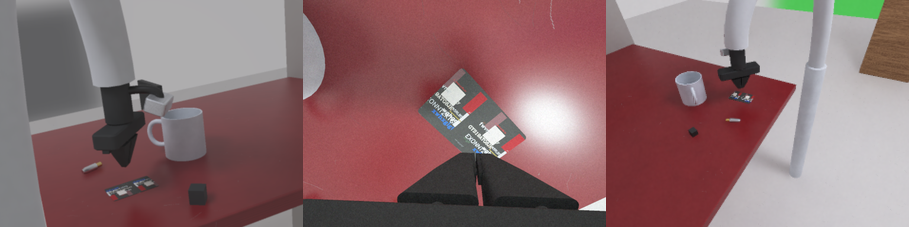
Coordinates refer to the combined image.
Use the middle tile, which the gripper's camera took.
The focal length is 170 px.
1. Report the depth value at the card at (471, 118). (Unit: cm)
~14.7 centimetres
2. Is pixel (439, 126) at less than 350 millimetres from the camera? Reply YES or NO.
YES
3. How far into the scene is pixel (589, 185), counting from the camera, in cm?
~16.9 centimetres
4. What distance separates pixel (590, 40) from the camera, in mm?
~122 millimetres
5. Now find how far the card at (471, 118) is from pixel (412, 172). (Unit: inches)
~3.3 inches
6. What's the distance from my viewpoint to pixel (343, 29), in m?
~0.126 metres
